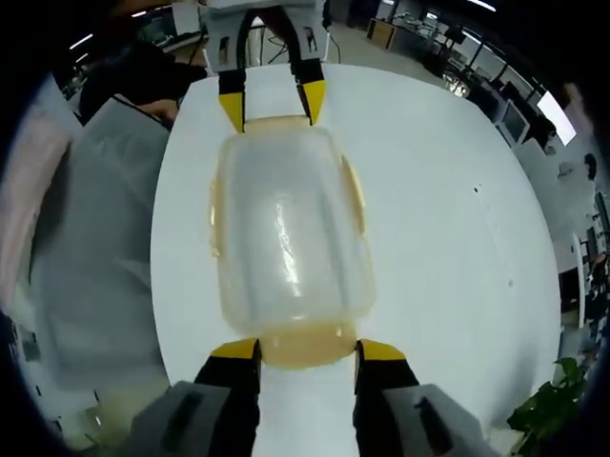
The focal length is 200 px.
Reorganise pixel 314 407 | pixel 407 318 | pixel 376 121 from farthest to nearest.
1. pixel 376 121
2. pixel 407 318
3. pixel 314 407

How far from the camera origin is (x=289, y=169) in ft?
0.700

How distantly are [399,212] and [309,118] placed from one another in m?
0.176

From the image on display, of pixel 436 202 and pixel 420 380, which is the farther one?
pixel 436 202

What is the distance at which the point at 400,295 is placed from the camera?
22.3cm

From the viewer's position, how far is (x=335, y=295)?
182 millimetres

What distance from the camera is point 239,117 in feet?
0.481

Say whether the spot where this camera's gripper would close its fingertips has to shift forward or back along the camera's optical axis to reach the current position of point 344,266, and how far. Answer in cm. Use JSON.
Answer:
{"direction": "forward", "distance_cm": 6.5}

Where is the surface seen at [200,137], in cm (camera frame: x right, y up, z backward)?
(-18.5, 18.6, -28.1)

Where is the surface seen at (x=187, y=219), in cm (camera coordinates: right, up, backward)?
(-15.9, 3.2, -23.3)

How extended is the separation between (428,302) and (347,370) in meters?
0.136

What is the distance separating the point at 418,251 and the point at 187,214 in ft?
1.043

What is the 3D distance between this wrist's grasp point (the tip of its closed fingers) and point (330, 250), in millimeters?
82

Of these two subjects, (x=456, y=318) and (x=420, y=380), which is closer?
(x=420, y=380)

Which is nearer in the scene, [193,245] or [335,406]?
[335,406]

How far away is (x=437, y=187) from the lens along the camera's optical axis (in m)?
0.283

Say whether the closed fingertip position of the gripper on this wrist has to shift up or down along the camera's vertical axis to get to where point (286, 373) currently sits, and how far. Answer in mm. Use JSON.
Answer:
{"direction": "down", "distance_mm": 88}

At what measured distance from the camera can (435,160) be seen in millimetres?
305

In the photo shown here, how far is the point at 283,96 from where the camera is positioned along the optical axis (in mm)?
328

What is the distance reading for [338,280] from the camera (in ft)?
0.613

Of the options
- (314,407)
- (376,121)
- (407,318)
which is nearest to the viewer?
(314,407)

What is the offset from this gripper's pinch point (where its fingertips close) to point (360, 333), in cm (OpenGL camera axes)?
(5.1, -4.8, -7.8)

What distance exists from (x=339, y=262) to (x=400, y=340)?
13.1 cm

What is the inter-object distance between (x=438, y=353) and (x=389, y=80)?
0.679m

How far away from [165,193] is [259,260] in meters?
0.201

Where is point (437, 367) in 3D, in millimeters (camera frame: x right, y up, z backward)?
(182, -172, -193)

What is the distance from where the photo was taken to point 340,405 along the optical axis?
0.176 m
